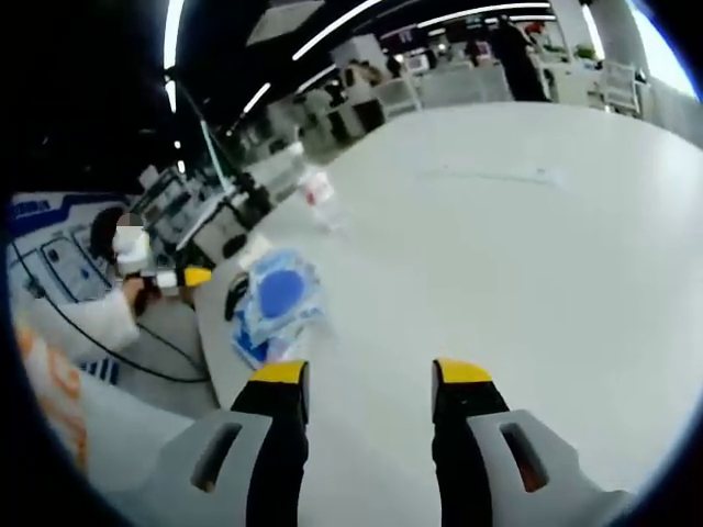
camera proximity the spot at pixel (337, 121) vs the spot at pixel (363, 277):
The spot at pixel (363, 277)
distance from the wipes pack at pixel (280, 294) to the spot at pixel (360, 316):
12.8 cm
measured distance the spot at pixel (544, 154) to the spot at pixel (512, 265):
30.4 cm
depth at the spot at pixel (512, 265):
22.3 cm
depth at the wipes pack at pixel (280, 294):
32.0 cm
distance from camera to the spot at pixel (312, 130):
367.9 cm
